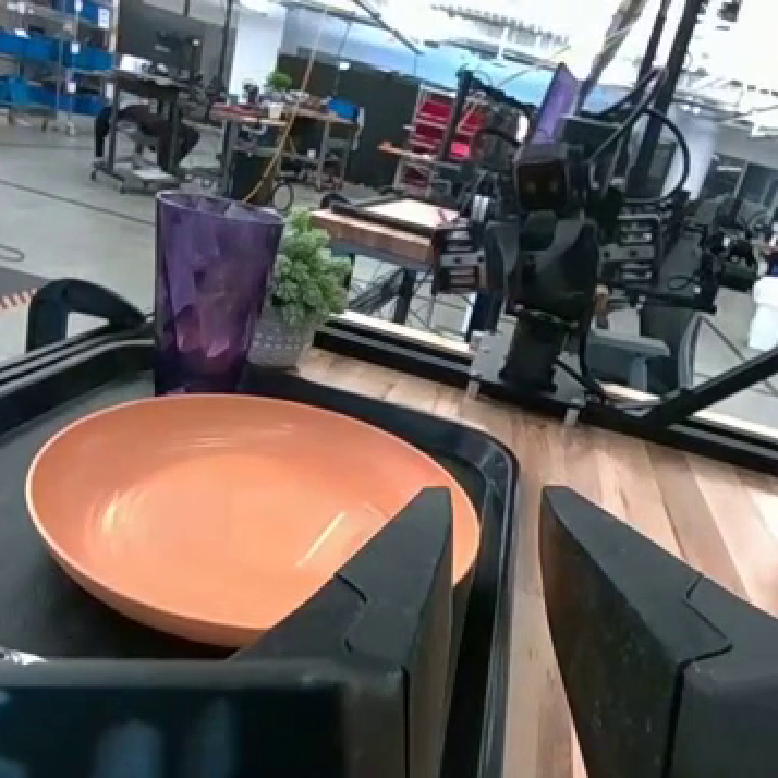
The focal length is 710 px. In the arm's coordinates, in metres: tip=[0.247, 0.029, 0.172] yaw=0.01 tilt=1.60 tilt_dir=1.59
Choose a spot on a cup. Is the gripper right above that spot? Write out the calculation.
Cup: pixel (219, 236)
Where the gripper would land: below the image
Error right in the image ~ -0.161 m
Error up in the image ~ 0.393 m
Image right, in the arm's axes = (cos(yaw), sin(yaw)) = (cos(0.01), sin(0.01)) = (1.000, 0.010)
Image up, in the arm's axes = (-sin(yaw), cos(yaw)) = (-0.010, 1.000)
Move = error right * image right + error up * image up = -0.161 * (1.000, 0.010) + 0.393 * (-0.010, 1.000) = (-0.165, 0.391) m
Goal = tip + move = (0.247, 0.029) + (-0.165, 0.391) = (0.082, 0.420) m
Length of the move = sqrt((-0.165)**2 + 0.391**2) = 0.424 m
Lined up (within 0.02 m)? 0.424 >= 0.02, so no
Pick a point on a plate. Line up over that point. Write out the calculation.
Plate: pixel (208, 497)
Where the gripper would land: below the image
Error right in the image ~ -0.119 m
Error up in the image ~ 0.297 m
Image right, in the arm's axes = (cos(yaw), sin(yaw)) = (cos(0.01), sin(0.01)) = (1.000, 0.010)
Image up, in the arm's axes = (-sin(yaw), cos(yaw)) = (-0.010, 1.000)
Move = error right * image right + error up * image up = -0.119 * (1.000, 0.010) + 0.297 * (-0.010, 1.000) = (-0.122, 0.296) m
Goal = tip + move = (0.247, 0.029) + (-0.122, 0.296) = (0.125, 0.325) m
Length of the move = sqrt((-0.122)**2 + 0.296**2) = 0.320 m
Lined up already (within 0.02 m)? 0.320 >= 0.02, so no
